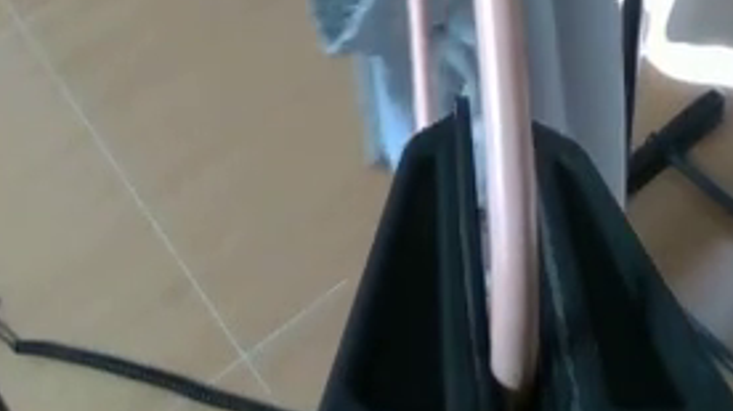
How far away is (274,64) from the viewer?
58.59 inches

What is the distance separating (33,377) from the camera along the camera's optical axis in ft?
4.40

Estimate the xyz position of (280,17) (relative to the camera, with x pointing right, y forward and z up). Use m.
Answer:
(-0.145, 1.532, 0.332)

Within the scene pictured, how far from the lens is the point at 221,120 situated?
1.46m

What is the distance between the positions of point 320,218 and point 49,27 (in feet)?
2.39

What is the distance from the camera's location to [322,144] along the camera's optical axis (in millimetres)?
1388

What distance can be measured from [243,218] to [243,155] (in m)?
0.12

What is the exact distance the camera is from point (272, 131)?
4.678ft

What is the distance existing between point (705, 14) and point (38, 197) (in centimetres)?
110.2

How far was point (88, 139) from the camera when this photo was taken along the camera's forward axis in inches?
59.97

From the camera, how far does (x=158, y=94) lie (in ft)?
5.01

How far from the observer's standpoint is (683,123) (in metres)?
1.21

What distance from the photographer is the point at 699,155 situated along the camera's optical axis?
1197 millimetres

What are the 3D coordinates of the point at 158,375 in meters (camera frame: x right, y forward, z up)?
(-0.294, 1.278, -0.245)

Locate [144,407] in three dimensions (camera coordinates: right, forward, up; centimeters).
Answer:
(-31.0, 126.7, -28.8)
